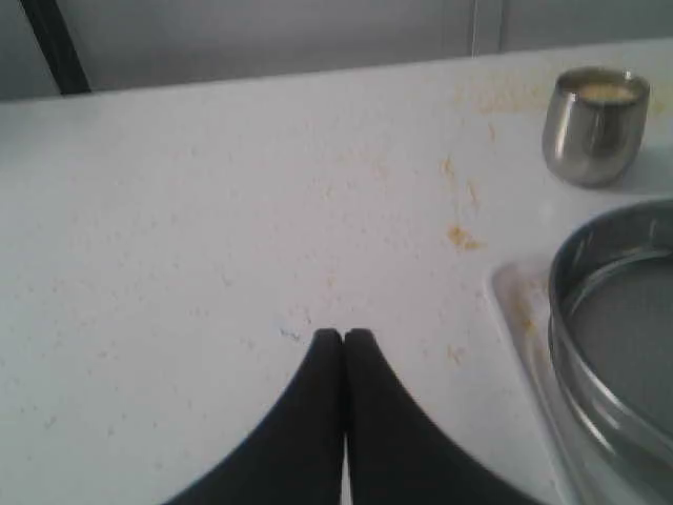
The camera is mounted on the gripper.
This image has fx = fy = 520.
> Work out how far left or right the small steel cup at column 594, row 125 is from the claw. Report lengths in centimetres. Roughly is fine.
Right 19 centimetres.
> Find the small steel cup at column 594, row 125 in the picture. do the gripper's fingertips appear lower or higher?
Lower.
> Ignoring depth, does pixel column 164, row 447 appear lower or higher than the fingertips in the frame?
Lower.
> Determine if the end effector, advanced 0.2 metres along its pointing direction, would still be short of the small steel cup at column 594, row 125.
Yep.
